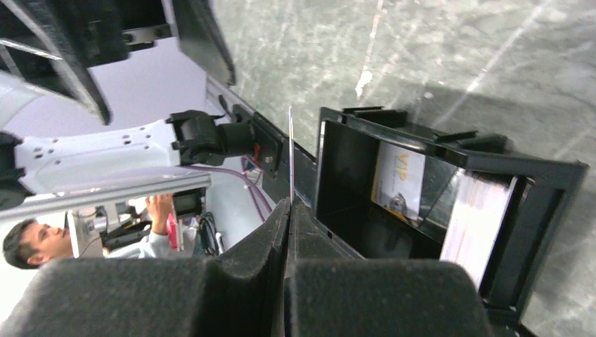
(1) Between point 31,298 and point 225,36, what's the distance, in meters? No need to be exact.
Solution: Best guess: 0.69 m.
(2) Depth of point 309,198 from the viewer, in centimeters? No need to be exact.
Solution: Roughly 45 cm from the viewpoint.
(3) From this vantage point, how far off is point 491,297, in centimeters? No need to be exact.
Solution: 20 cm from the camera.
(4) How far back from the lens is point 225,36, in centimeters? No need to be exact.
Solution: 64 cm.
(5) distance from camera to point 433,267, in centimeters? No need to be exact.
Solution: That's 3 cm.
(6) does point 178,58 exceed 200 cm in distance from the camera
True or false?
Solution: false
